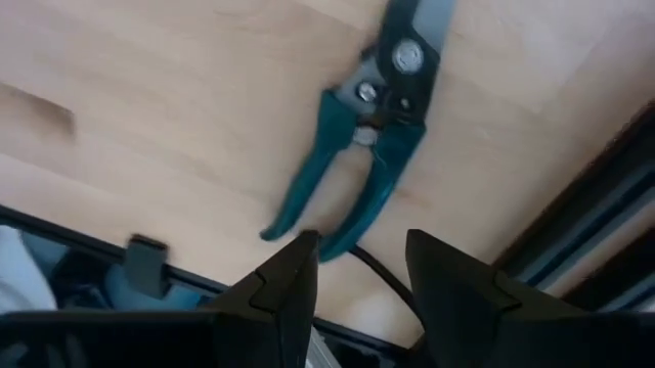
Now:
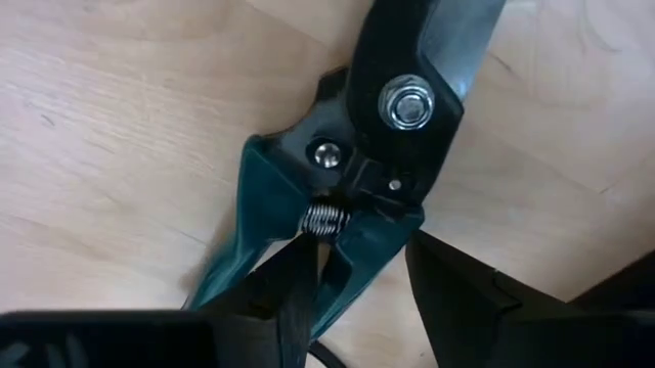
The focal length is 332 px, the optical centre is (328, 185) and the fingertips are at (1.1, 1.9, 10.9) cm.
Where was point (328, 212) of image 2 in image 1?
[368, 130]
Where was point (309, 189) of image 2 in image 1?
[357, 116]
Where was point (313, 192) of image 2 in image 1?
[360, 118]
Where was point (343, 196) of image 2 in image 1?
[377, 118]
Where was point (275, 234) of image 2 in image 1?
[339, 145]
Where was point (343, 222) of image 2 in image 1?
[378, 136]
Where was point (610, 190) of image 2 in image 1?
[545, 112]
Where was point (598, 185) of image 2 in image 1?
[534, 108]
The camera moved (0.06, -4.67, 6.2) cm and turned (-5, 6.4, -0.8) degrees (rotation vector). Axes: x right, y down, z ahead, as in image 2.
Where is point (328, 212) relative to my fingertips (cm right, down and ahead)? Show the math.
Same point in image 1: (368, 130)
Lens distortion: small
Without the rotation = (368, 130) rotated by (5, -6.4, 0.8) degrees = (332, 101)
Shift in y = 101 - 212 = -111 px
Pixels from centre = 101 - 185 = -84 px
Depth = (focal length * move down - pixels from centre * move ahead) / shift = (332 * (-4.67) - (-84) * 6.2) / (-111) = (-1550.44 - (-520.8)) / (-111) = -1029.64 / (-111) = 9.3 cm
Right of the camera = (x - centre x) * depth / focal length = (328 - 328) * 9.3 / 332 = 0.0 cm
Down from the camera = (y - centre y) * depth / focal length = (212 - 185) * 9.3 / 332 = 0.8 cm
Offset = (right, down, depth) - fingertips = (0.0, 0.8, 9.3) - (1.1, 1.9, 10.9) = (-1.1, -1.1, -1.6) cm
Between the fingers? maybe
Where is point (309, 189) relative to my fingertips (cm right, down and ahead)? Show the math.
Same point in image 1: (357, 116)
Lens distortion: small
Without the rotation = (357, 116) rotated by (5, -6.4, 0.8) degrees = (321, 86)
Shift in y = 86 - 189 = -103 px
Pixels from centre = 86 - 185 = -99 px
Depth = (focal length * move down - pixels from centre * move ahead) / shift = (332 * (-4.67) - (-99) * 6.2) / (-103) = (-1550.44 - (-613.8)) / (-103) = -936.64 / (-103) = 9.1 cm
Right of the camera = (x - centre x) * depth / focal length = (309 - 328) * 9.1 / 332 = -0.5 cm
Down from the camera = (y - centre y) * depth / focal length = (189 - 185) * 9.1 / 332 = 0.1 cm
Offset = (right, down, depth) - fingertips = (-0.5, 0.1, 9.1) - (1.1, 1.9, 10.9) = (-1.6, -1.8, -1.8) cm
Between the fingers? no
